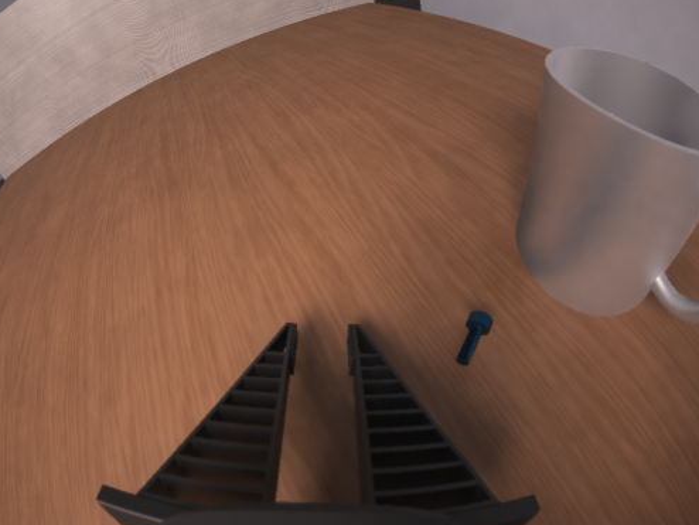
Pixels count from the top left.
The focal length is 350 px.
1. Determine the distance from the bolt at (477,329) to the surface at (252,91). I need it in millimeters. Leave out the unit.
362
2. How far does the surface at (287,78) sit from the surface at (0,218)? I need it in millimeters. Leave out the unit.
499
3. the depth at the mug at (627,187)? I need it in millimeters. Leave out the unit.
87
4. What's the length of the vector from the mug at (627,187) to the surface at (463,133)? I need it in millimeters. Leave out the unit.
168
